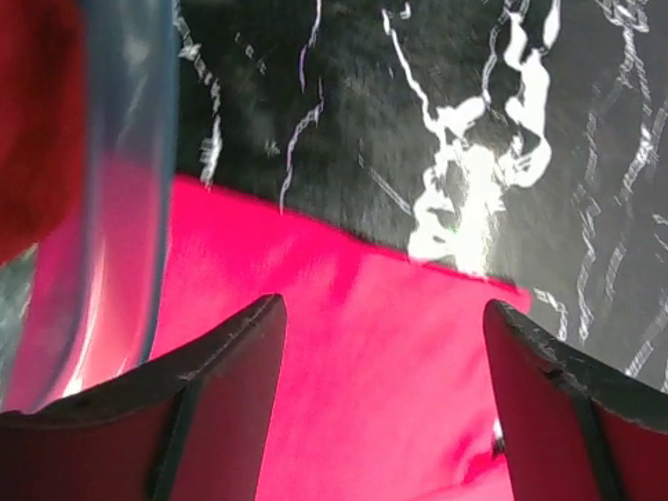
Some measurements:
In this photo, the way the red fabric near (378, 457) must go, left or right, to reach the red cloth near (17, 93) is left.
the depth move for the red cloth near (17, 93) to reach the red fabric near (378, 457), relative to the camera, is farther
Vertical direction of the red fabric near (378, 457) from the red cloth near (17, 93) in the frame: down
